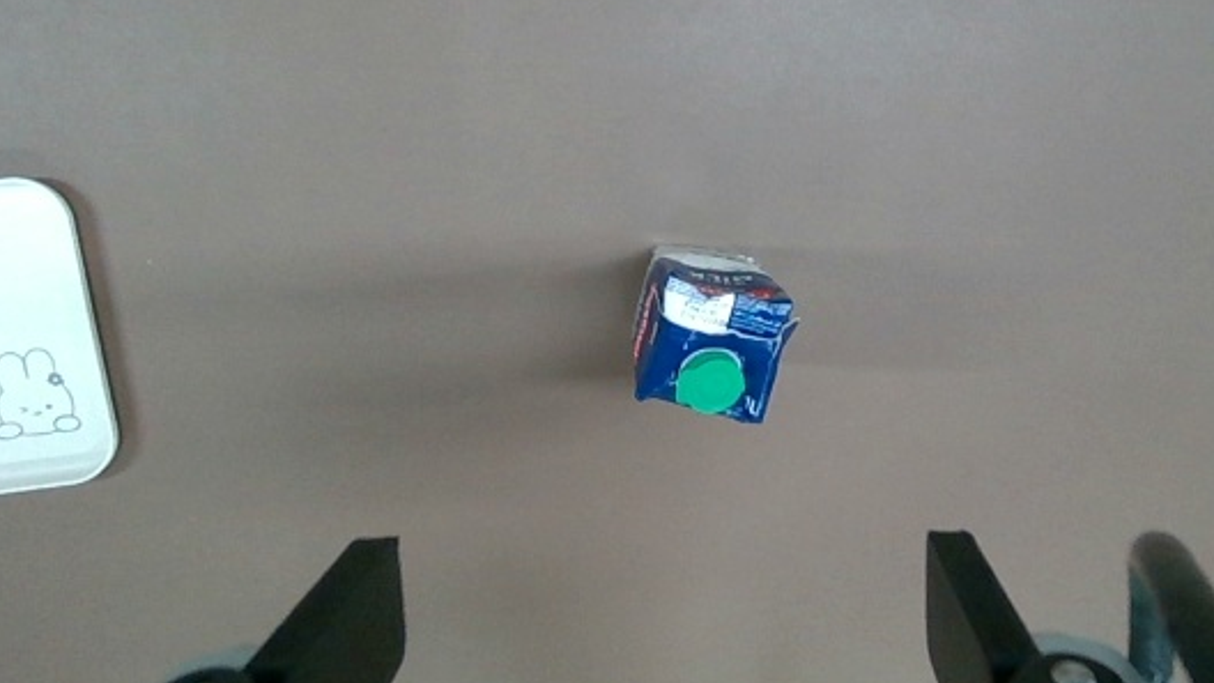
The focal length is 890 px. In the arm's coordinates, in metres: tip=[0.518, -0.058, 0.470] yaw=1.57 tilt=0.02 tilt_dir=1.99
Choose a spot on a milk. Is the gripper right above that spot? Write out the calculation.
Milk: pixel (711, 339)
Going straight down, the gripper lands at: (687, 281)
Gap right in the image ≈ 0.012 m
Gap up in the image ≈ -0.027 m
Image right, in the arm's axes = (cos(yaw), sin(yaw)) = (cos(1.57), sin(1.57)) = (0.001, 1.000)
Image up, in the arm's axes = (-sin(yaw), cos(yaw)) = (-1.000, 0.001)
Move = gap right × image right + gap up × image up = 0.012 × (0.001, 1.000) + (-0.027) × (-1.000, 0.001) = (0.027, 0.012) m
New position = tip + move = (0.518, -0.058) + (0.027, 0.012) = (0.545, -0.046) m
Length of the move = √(0.027² + 0.012²) = 0.030 m
Lined up (within 0.02 m)? 0.030 ≥ 0.02, so no
